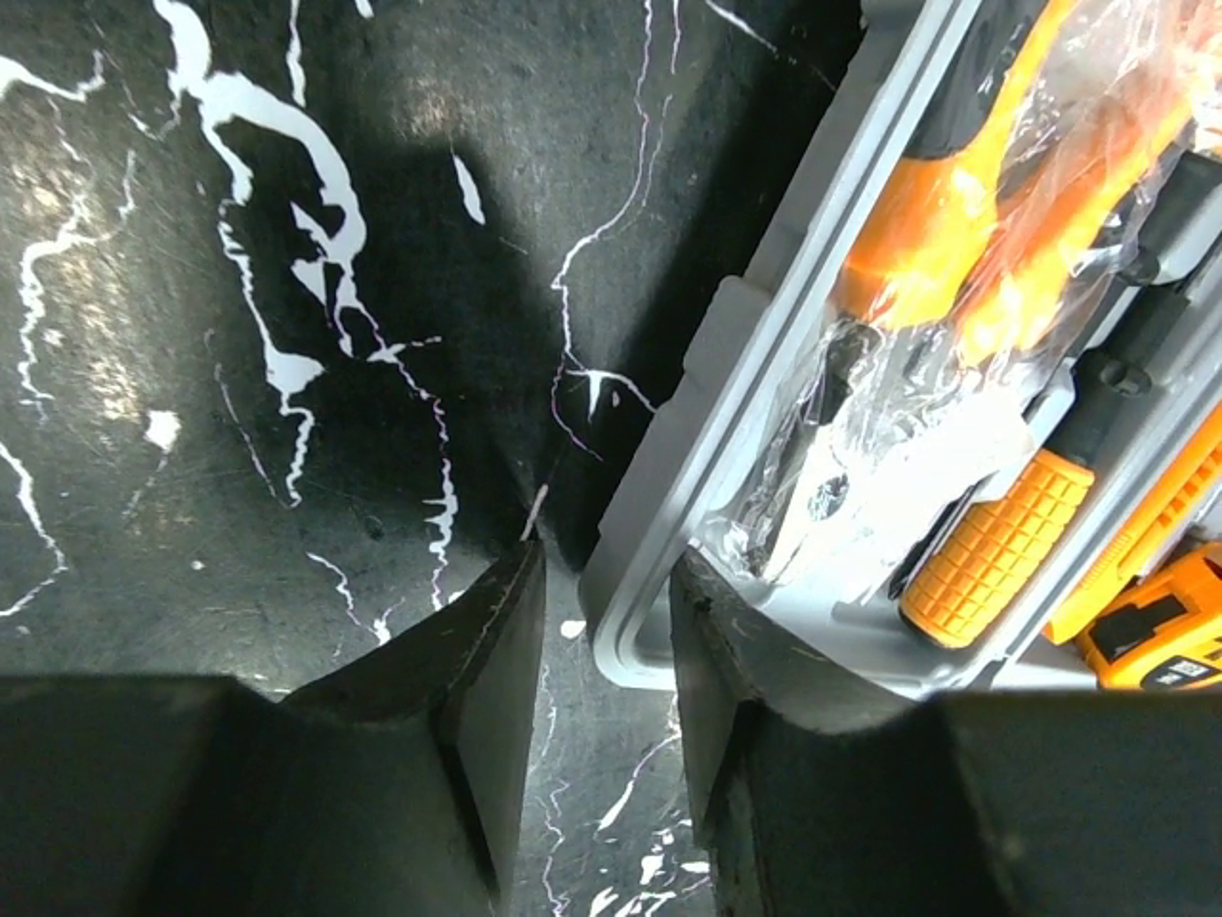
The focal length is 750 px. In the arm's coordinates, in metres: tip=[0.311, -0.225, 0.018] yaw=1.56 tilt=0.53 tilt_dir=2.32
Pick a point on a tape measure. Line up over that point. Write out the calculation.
Tape measure: at (1156, 640)
Where the gripper would land: (604, 562)
Offset right in the picture ≈ 0.169 m
Offset up in the picture ≈ -0.060 m
Picture right, in the arm's axes = (cos(yaw), sin(yaw)) = (cos(1.56), sin(1.56)) = (0.011, 1.000)
Picture up, in the arm's axes = (-sin(yaw), cos(yaw)) = (-1.000, 0.011)
Move = offset right × picture right + offset up × picture up = 0.169 × (0.011, 1.000) + (-0.060) × (-1.000, 0.011) = (0.062, 0.168) m
New position = tip + move = (0.311, -0.225) + (0.062, 0.168) = (0.373, -0.057) m
Distance to move = √(0.062² + 0.168²) = 0.179 m
Lined up before moving (within 0.02 m)? 0.179 ≥ 0.02, so no
